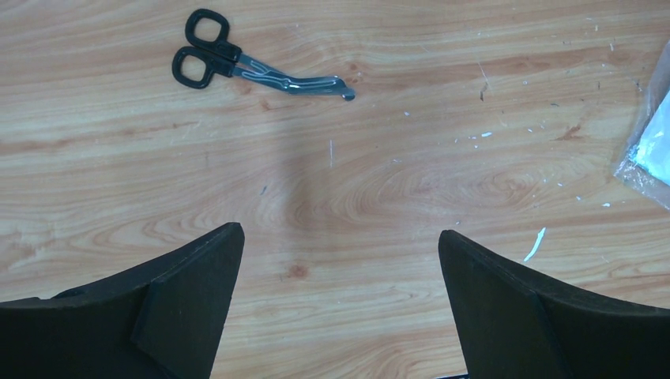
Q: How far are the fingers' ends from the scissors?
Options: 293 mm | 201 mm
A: 201 mm
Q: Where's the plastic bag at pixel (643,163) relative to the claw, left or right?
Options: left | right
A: right
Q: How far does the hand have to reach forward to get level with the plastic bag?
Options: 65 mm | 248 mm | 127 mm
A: 127 mm
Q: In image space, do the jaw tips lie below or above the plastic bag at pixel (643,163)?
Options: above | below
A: below
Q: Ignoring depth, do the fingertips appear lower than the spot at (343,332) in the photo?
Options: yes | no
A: no
